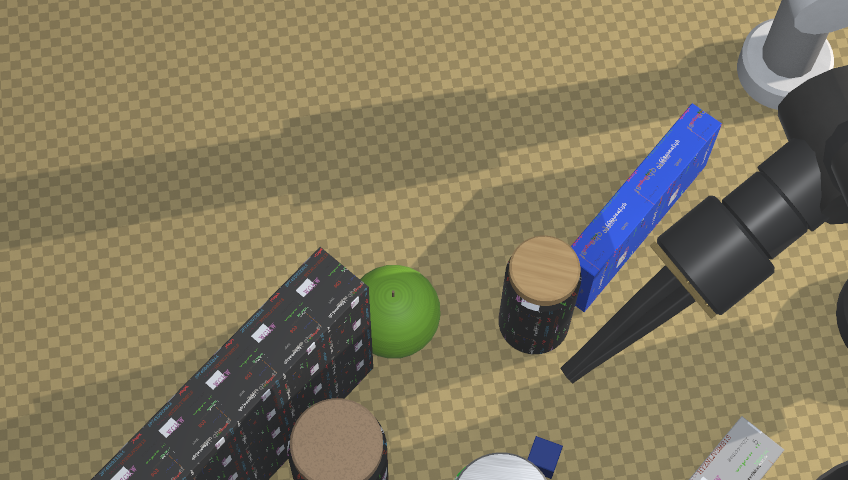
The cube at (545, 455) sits 141cm from the camera.
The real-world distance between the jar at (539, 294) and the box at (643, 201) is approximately 15cm.
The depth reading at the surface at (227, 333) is 148cm.
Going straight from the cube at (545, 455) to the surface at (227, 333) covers 31cm.
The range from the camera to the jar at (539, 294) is 135cm.
